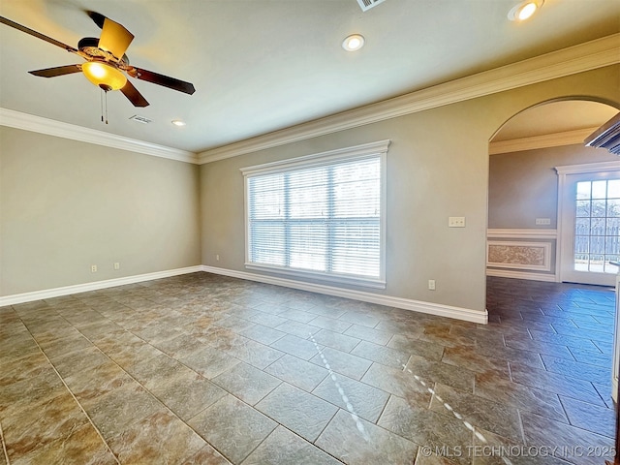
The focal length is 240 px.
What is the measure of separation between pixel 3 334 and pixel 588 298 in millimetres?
7669

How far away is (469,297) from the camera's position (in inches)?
115

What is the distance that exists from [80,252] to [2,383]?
299cm

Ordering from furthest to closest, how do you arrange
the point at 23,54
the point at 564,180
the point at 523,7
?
the point at 564,180 → the point at 23,54 → the point at 523,7

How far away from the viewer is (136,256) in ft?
16.0

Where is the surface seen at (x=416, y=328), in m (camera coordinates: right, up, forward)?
(1.19, -1.08, 2.71)

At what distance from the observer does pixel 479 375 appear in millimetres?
1877

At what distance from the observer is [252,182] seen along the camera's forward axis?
500cm

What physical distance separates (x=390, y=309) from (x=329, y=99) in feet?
9.73

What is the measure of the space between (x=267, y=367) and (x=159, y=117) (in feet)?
12.9

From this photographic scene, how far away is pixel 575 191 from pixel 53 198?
9177mm

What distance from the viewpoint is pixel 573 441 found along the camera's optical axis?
1.31 m

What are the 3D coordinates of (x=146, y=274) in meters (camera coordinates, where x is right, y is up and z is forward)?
(-3.42, -0.88, 5.05)

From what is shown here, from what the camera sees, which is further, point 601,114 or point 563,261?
point 563,261

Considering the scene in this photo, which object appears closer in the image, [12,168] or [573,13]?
[573,13]

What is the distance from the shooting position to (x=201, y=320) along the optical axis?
3.00 metres

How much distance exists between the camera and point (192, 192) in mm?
5820

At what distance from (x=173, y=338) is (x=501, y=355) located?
3166mm

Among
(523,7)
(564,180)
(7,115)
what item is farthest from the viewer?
(564,180)

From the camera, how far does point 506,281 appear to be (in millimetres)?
4844

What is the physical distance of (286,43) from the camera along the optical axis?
2205mm

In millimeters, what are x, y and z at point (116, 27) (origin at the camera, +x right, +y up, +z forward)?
(-1370, 1452, 1707)

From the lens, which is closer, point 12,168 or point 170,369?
point 170,369
